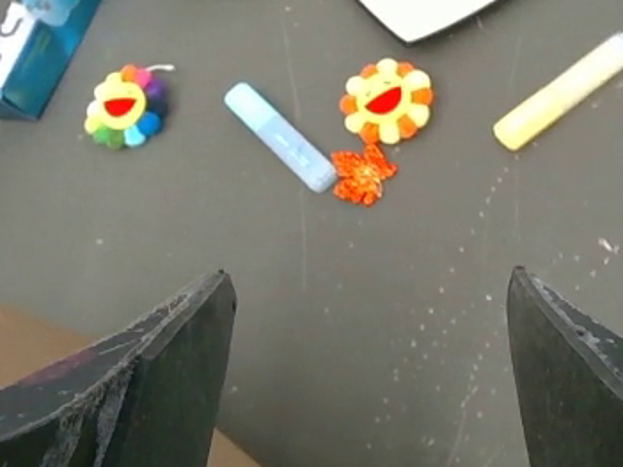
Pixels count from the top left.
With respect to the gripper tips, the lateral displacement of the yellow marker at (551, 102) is 12 cm to the right.
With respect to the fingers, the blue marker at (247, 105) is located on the left.
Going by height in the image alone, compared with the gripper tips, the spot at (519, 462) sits lower.
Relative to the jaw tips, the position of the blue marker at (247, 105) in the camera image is higher.
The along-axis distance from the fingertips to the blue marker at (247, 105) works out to 31 cm.
